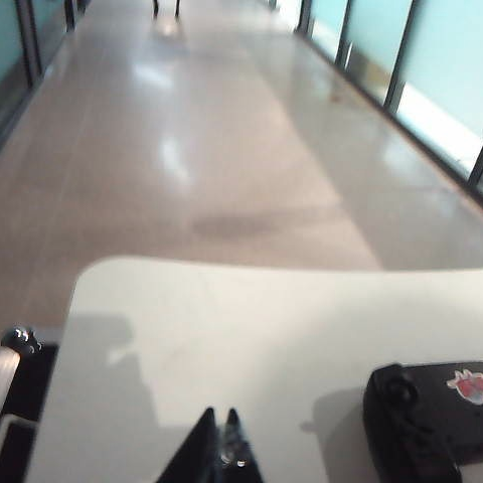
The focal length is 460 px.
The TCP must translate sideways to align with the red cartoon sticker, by 19 cm right.
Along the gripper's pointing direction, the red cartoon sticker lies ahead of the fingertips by 22 cm.
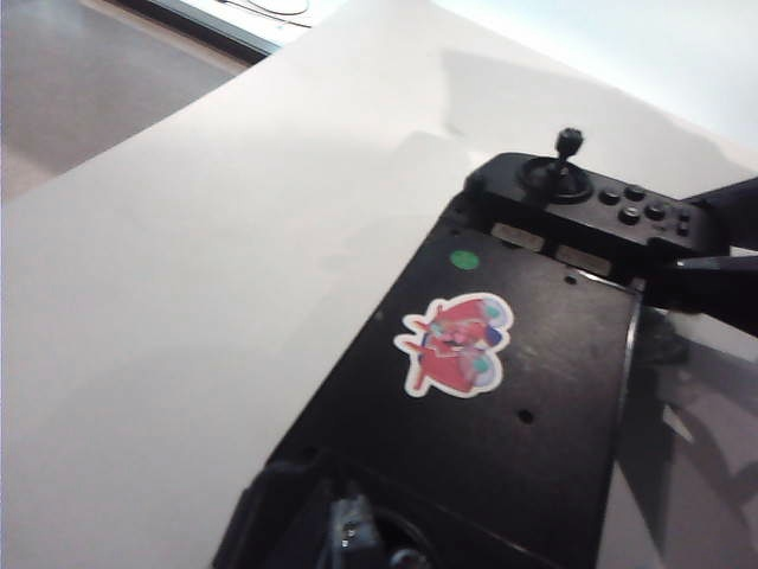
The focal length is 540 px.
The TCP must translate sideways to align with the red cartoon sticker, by 3 cm right.
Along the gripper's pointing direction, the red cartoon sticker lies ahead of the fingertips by 7 cm.
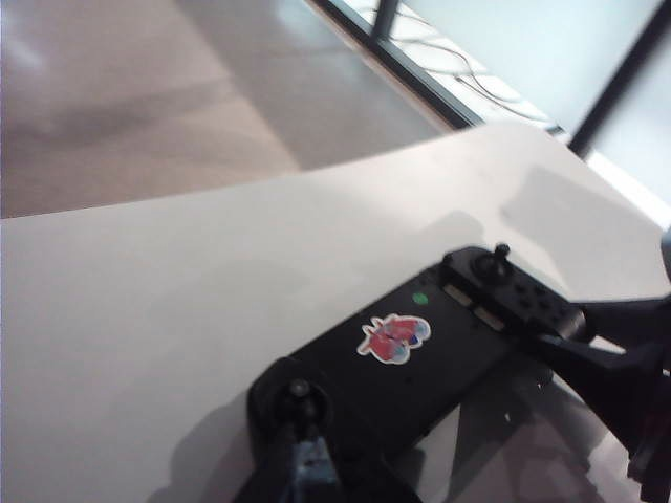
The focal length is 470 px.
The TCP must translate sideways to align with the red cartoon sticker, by 4 cm right.
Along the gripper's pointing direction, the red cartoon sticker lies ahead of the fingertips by 16 cm.
